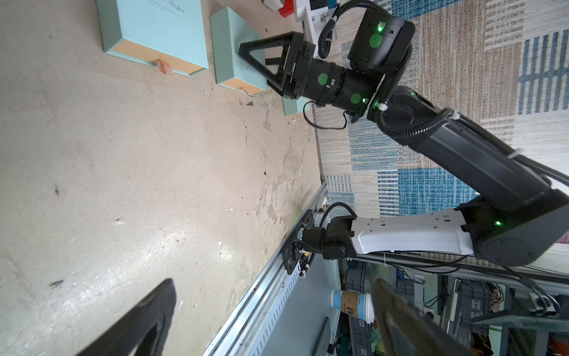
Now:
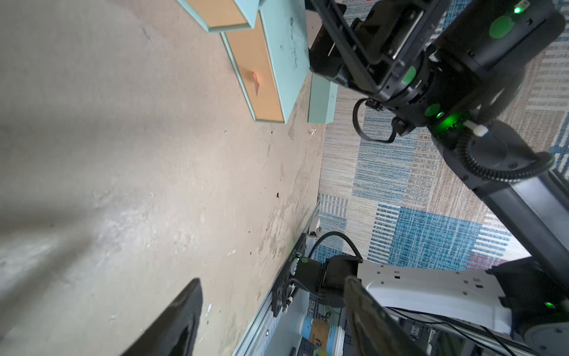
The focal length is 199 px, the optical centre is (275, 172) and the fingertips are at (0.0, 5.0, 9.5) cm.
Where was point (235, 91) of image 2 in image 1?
[208, 106]
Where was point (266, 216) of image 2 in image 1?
[257, 188]
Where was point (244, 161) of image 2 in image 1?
[225, 149]
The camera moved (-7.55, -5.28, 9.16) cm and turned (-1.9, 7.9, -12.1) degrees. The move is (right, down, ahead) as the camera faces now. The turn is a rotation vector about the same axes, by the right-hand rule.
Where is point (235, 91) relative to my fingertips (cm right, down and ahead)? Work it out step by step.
Match in image 1: (208, 106)
Lens distortion: small
Without the rotation = (208, 106) rotated by (1.9, -7.9, 12.1) degrees = (192, 78)
Disparity in x = 192 - 235 = -43 px
Pixels from centre = 192 - 275 = -83 px
Depth = (focal length * move right - pixels from centre * move ahead) / disparity = (199 * (-7.55) - (-83) * 9.16) / (-43) = (-1502.45 - (-760.28)) / (-43) = -742.17 / (-43) = 17.3 cm
Right of the camera ≈ -3.4 cm
Down from the camera ≈ -6.5 cm
From the fingertips = (right, down, depth) - fingertips = (-3.4, -6.5, 17.3) - (0.0, 5.0, 9.5) = (-3.4, -11.5, 7.8) cm
Is that point where the fingertips would close? no
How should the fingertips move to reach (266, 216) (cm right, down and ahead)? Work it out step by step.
Match in image 1: (257, 188)
Lens distortion: small
Without the rotation = (257, 188) rotated by (1.9, -7.9, 12.1) degrees = (227, 175)
Disparity in y = 175 - 216 = -41 px
Pixels from centre = 175 - 172 = 3 px
Depth = (focal length * move down - pixels from centre * move ahead) / disparity = (199 * (-5.28) - 3 * 9.16) / (-41) = (-1050.72 - 27.48) / (-41) = -1078.2 / (-41) = 26.3 cm
Right of the camera ≈ -1.2 cm
Down from the camera ≈ 5.4 cm
From the fingertips = (right, down, depth) - fingertips = (-1.2, 5.4, 26.3) - (0.0, 5.0, 9.5) = (-1.2, 0.4, 16.8) cm
Is that point where the fingertips would close? no
